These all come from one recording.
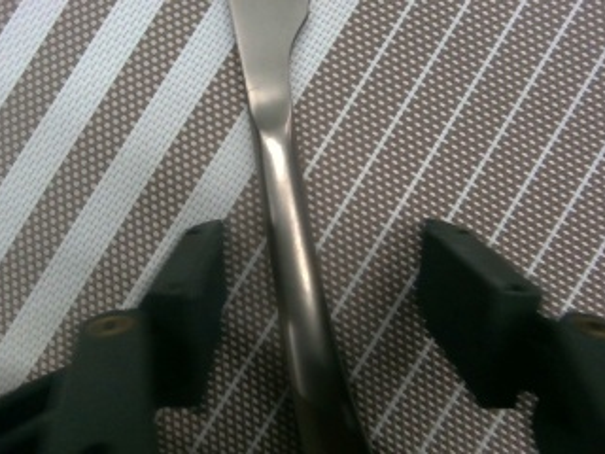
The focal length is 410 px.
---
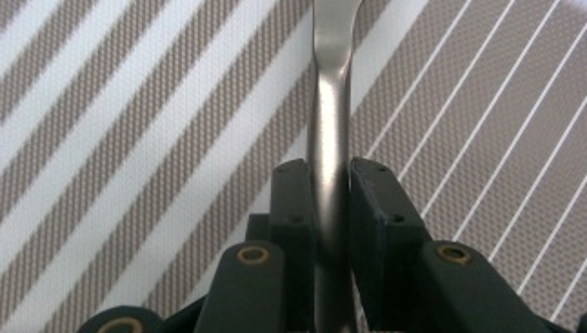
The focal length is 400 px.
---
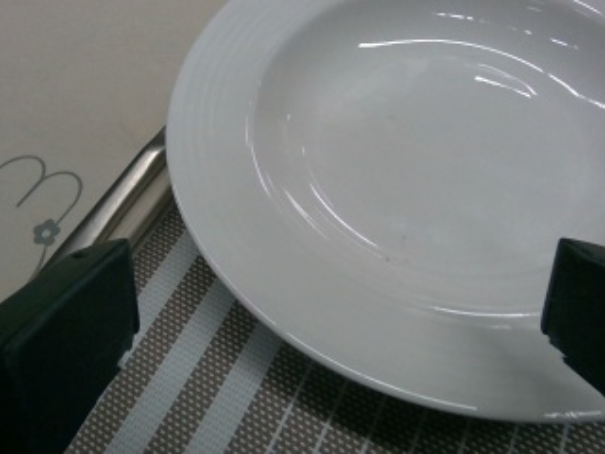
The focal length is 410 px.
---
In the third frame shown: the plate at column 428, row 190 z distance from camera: 15.8 cm
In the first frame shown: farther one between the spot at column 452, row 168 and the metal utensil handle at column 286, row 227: the spot at column 452, row 168
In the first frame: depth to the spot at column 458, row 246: 8.1 cm
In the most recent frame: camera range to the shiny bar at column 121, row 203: 16.7 cm
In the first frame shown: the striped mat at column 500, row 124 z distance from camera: 11.3 cm
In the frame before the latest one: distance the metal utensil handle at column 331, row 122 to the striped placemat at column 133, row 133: 7.2 cm
